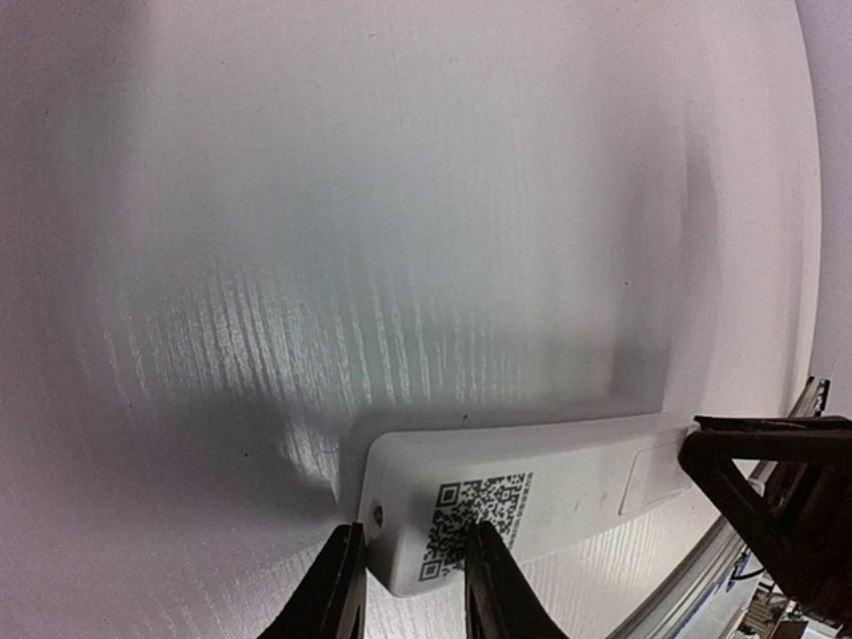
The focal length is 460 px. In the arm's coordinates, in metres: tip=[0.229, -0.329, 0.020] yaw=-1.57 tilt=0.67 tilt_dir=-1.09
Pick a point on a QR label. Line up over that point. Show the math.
QR label: at (473, 523)
Where the gripper would land: (412, 546)
Offset right in the picture: about 0.012 m
Offset up in the picture: about 0.006 m
Picture right, in the arm's axes = (cos(yaw), sin(yaw)) = (cos(-1.57), sin(-1.57)) = (0.001, -1.000)
Picture up, in the arm's axes = (-sin(yaw), cos(yaw)) = (1.000, 0.001)
Move = offset right * picture right + offset up * picture up = 0.012 * (0.001, -1.000) + 0.006 * (1.000, 0.001) = (0.006, -0.012) m
Target = tip + move = (0.229, -0.329) + (0.006, -0.012) = (0.235, -0.341) m
Length of the move = sqrt(0.006^2 + (-0.012)^2) = 0.013 m
Already lined up (within 0.02 m)? 0.013 < 0.02, so yes
